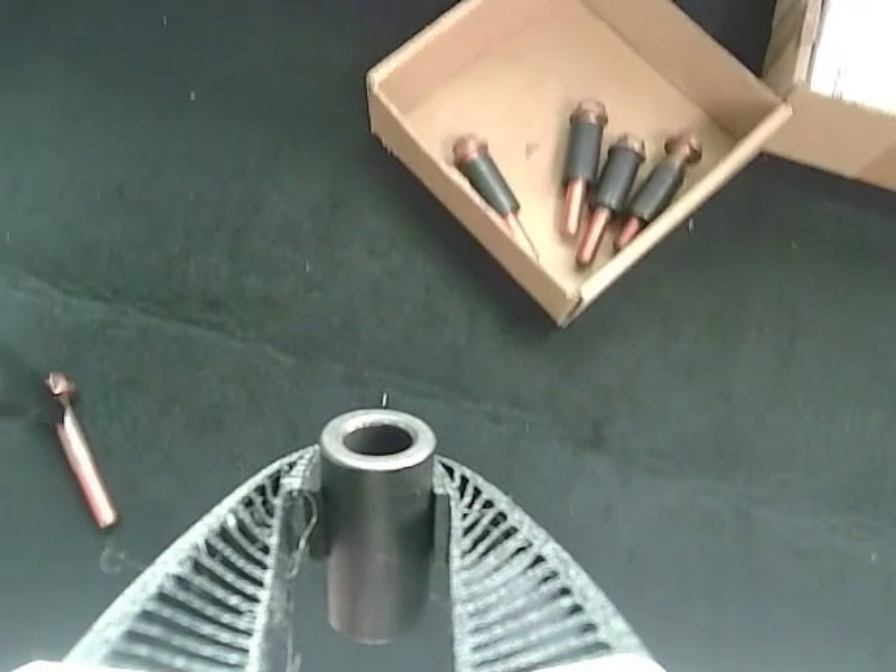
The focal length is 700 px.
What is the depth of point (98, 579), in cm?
33.4
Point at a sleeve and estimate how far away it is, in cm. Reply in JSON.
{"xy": [378, 545], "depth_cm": 12.1}
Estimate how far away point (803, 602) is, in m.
0.328
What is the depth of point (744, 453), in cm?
34.9
